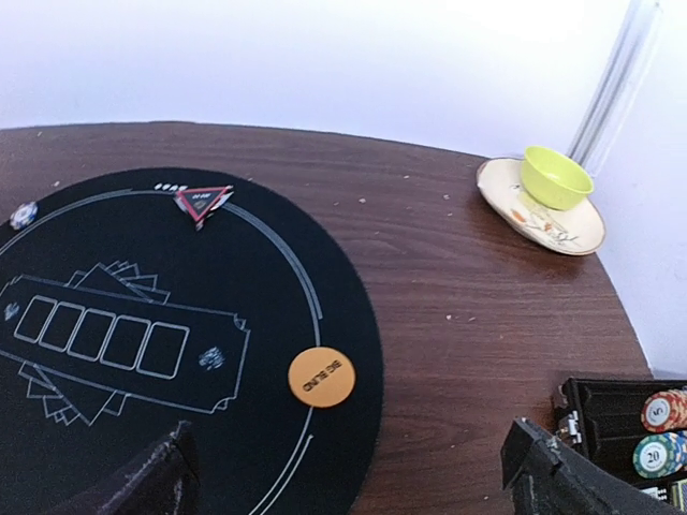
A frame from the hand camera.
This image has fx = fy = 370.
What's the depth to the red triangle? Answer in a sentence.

It's roughly 363 millimetres from the lens.

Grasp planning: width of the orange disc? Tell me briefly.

Approximately 48 millimetres.

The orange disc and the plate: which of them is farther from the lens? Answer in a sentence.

The plate is deeper.

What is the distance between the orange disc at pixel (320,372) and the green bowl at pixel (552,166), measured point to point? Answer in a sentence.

The distance is about 443 millimetres.

